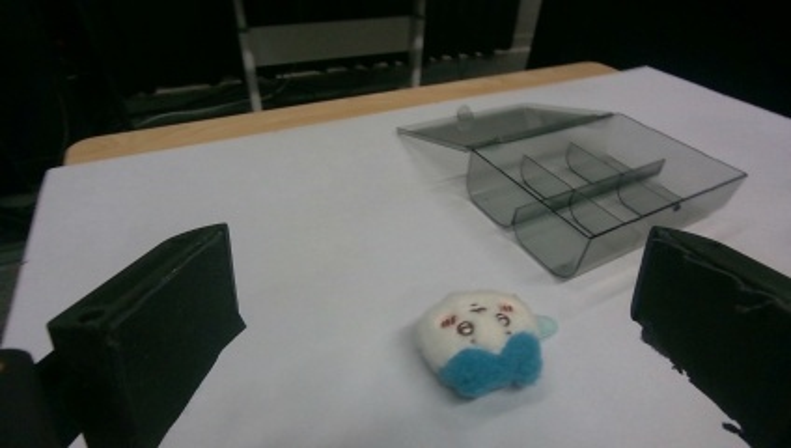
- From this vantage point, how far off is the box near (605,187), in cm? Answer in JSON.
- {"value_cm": 34.6}
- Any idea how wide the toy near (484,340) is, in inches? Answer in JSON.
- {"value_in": 2.5}
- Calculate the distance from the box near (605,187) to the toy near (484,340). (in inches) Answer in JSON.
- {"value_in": 8.5}
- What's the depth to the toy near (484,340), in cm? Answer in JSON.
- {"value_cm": 20.3}
